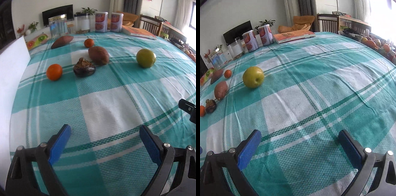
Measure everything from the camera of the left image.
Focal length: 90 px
In this picture, how far from the camera is pixel (x=105, y=42)? Tell me briefly.
Answer: I'd say 29.9 centimeters.
does pixel (x=144, y=39) sit closer to the lens than the tablecloth near (x=109, y=105) does
(yes/no)
Answer: No
How far into the scene is pixel (x=152, y=83), counting from the camera? Tell me briefly.
Answer: Close to 16.8 centimeters.
How far is pixel (x=144, y=39) to the tablecloth near (x=109, y=105)? Tell me briefly.
Answer: approx 44.3 centimeters
Along the camera's viewing axis, how much farther is pixel (x=112, y=108) than pixel (x=102, y=135)? Tell me briefly.
Answer: Roughly 2.3 centimeters farther from the camera.
